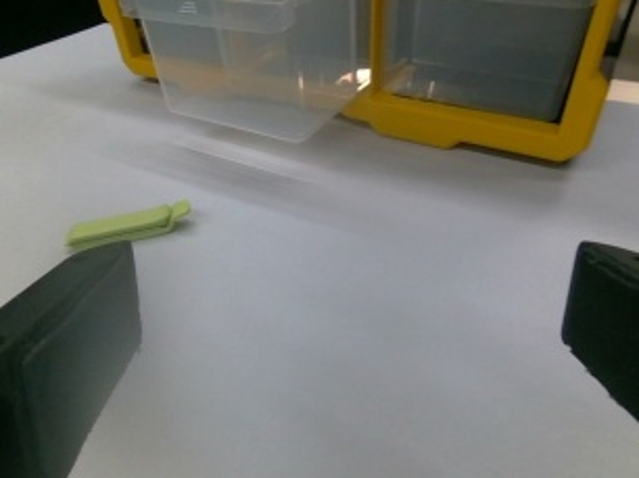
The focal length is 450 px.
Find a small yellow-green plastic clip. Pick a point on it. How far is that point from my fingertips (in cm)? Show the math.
Where the fingertips would meet: at (344, 261), depth: about 11.2 cm
Small yellow-green plastic clip: at (140, 224), depth: about 23.9 cm
Ahead = object depth - fingertip depth = 23.9 - 11.2 = 12.7 cm
Right of the fingertips: about -9.7 cm
Down from the fingertips: about -1.0 cm
Distance = sqrt(ahead^2 + right^2 + down^2) = sqrt(12.7^2 + (-9.7)^2 + (-1.0)^2) = 16.0 cm
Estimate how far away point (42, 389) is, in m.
0.061
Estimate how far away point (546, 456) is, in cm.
14.3
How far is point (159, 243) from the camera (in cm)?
24.0
